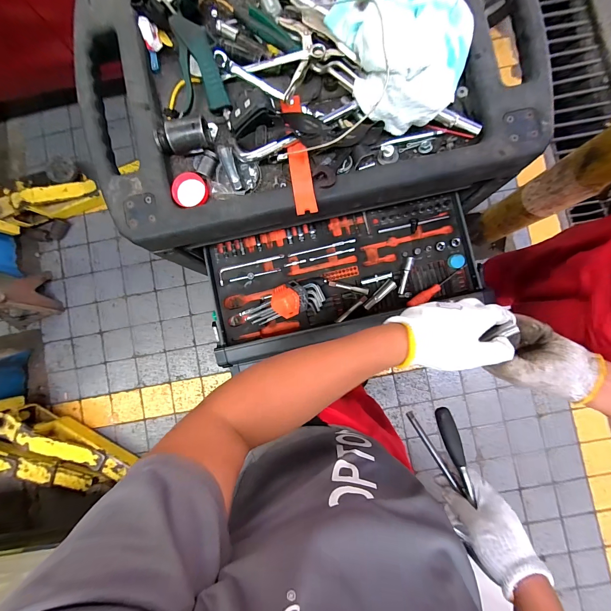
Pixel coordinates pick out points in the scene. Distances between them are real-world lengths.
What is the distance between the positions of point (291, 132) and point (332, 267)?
270 mm

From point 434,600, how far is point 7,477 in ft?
6.777

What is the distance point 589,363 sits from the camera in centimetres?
35.6

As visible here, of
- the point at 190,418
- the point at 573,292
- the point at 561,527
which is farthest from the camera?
the point at 561,527

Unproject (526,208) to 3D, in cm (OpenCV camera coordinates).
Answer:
(75.5, -33.2, 97.7)

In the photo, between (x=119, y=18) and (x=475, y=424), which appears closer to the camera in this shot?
(x=119, y=18)

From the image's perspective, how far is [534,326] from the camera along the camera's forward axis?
14.32 inches

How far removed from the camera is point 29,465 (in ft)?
4.433

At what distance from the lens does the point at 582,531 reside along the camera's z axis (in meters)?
1.281

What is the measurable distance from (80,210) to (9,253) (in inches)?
14.82

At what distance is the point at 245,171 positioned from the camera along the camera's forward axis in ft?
1.516

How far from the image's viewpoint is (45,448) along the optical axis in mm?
1269

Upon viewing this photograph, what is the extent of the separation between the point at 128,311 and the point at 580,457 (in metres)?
2.213

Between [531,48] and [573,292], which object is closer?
[531,48]

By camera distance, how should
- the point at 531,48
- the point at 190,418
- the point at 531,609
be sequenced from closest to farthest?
the point at 190,418 < the point at 531,609 < the point at 531,48

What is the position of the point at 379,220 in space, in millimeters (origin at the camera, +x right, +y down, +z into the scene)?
(158, -180, 609)

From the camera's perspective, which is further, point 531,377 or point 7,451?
point 7,451

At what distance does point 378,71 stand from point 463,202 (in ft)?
1.067

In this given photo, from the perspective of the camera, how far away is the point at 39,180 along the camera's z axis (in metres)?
1.313

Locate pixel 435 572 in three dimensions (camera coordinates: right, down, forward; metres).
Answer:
(0.123, 0.252, 0.270)

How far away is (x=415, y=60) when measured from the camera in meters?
0.367

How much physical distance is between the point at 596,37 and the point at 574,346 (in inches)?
87.32

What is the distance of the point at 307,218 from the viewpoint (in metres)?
0.502
